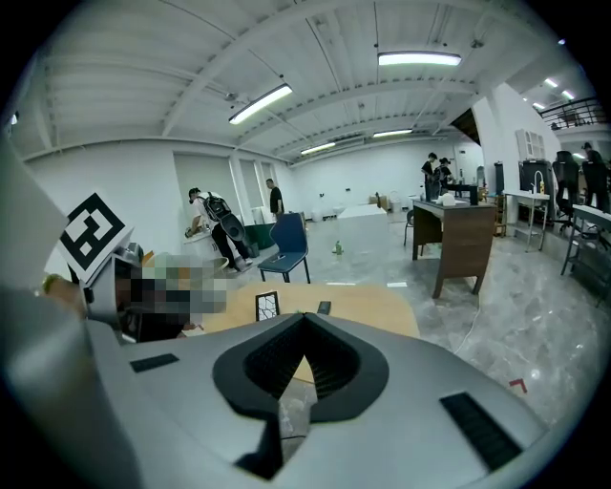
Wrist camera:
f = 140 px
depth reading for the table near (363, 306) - 0.6 m.
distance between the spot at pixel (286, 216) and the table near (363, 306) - 1.2 m.
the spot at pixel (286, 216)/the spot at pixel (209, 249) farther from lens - The spot at pixel (209, 249).
